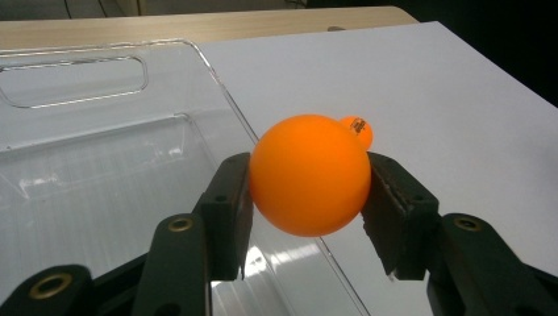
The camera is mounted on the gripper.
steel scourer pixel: No steel scourer in this image
depth to the orange ball at pixel (309, 174): 7 cm
depth reading for the surface at (148, 148): 24 cm
